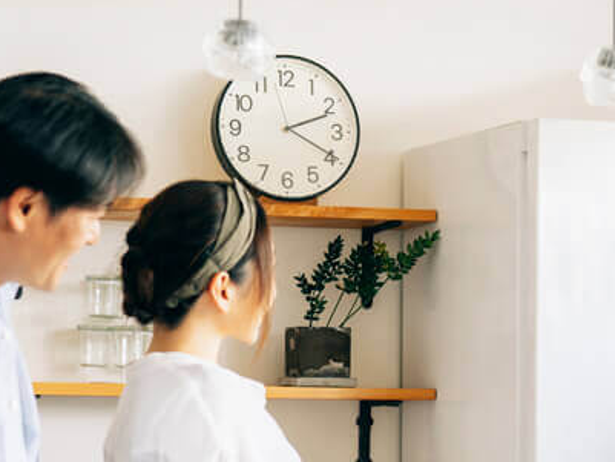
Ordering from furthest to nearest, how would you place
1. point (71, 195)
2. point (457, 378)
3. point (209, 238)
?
point (457, 378)
point (209, 238)
point (71, 195)

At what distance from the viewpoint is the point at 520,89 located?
154 inches

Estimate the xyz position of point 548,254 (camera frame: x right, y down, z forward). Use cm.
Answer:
(46, 4, 316)

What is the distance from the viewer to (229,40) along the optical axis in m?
2.89

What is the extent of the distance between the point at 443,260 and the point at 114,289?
0.71 meters

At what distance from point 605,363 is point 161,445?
4.66ft

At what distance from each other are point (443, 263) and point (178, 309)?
62.4 inches

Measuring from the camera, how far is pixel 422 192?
146 inches

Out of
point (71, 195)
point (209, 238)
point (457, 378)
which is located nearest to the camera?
point (71, 195)

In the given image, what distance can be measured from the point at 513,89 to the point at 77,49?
3.32ft

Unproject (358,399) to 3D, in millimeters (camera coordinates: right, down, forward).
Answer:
(113, 375, 3678)

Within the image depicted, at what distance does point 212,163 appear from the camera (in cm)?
374

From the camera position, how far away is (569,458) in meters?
3.14

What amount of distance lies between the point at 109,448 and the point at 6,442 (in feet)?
1.34

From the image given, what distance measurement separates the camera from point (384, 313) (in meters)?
3.80

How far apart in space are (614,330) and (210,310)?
133 centimetres

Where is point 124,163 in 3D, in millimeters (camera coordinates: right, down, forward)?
(-185, -69, 1712)

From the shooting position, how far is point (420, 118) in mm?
3851

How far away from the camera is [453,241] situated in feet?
11.6

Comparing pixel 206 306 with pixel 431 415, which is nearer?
pixel 206 306

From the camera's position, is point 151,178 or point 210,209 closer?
point 210,209

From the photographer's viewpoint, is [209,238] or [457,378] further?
[457,378]

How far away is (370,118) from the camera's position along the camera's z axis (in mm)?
3819
